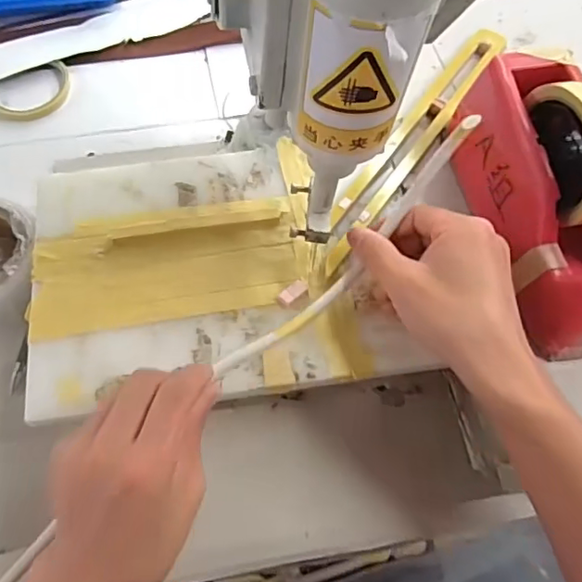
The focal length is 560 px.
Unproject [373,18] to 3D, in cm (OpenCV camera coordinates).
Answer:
(3.3, -10.8, 21.1)

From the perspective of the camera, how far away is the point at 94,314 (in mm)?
396

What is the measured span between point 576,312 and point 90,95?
47.1cm

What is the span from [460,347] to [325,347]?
9.3 cm

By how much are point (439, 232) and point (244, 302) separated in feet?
0.473

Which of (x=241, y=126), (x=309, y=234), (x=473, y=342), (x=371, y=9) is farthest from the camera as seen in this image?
(x=241, y=126)

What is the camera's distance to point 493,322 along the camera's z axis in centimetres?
34.0

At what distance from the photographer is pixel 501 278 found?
0.357m

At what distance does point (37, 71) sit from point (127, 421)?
42.6 cm

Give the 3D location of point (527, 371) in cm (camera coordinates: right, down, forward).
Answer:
(12.9, 4.1, 33.9)

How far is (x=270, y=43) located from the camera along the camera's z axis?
0.790ft

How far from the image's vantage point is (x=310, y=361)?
402 millimetres

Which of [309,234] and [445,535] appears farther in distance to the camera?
[445,535]

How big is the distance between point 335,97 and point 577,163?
19.7 centimetres

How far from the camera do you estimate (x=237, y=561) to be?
404 millimetres

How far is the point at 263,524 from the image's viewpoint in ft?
1.367

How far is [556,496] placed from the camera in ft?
1.157

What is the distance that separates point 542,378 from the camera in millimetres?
346

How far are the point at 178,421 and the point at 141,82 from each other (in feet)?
1.265

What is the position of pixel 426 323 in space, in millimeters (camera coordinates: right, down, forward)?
(81, 17, 361)

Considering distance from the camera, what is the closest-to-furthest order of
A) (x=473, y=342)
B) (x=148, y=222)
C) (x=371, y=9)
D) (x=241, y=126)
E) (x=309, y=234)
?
(x=371, y=9) < (x=473, y=342) < (x=309, y=234) < (x=148, y=222) < (x=241, y=126)

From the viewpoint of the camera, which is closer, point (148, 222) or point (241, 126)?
point (148, 222)

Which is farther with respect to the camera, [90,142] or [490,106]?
[90,142]
